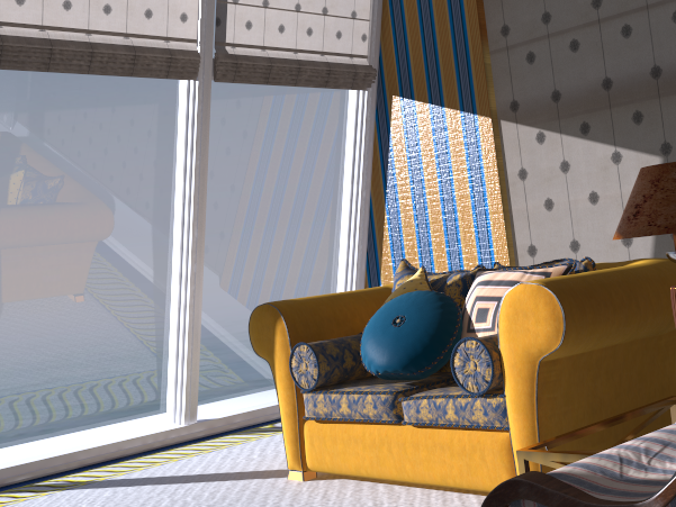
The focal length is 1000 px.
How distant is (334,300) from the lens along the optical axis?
4.84 metres

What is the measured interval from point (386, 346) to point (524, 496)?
2.32 m

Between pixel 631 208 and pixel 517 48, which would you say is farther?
pixel 517 48

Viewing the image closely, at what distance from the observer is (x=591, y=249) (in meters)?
5.81

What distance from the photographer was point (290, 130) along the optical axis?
31.6m

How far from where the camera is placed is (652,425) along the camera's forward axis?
27.6 feet

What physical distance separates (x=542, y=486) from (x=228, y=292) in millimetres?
29029

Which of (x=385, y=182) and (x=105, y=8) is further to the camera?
(x=385, y=182)

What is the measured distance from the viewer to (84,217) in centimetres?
2822

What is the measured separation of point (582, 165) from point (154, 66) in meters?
2.54

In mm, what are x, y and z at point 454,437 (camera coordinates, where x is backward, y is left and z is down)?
(-3855, -450, 707)

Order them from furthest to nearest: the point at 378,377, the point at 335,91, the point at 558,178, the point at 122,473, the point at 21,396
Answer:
the point at 335,91, the point at 21,396, the point at 558,178, the point at 122,473, the point at 378,377

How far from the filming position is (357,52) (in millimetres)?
6770

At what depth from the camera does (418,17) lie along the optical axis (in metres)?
6.60

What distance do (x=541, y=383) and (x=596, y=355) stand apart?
32 centimetres

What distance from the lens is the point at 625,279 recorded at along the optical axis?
375cm

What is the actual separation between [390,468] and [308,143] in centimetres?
2813

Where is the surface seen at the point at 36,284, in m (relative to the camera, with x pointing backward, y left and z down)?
(-27.39, 8.20, 0.85)

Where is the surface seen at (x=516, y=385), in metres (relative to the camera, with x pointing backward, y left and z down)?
(-3.58, -0.64, 0.47)

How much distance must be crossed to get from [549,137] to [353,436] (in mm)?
2538

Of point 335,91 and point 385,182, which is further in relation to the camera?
point 335,91

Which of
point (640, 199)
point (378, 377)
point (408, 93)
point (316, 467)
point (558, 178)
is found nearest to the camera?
point (640, 199)

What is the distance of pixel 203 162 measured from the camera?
6003 mm
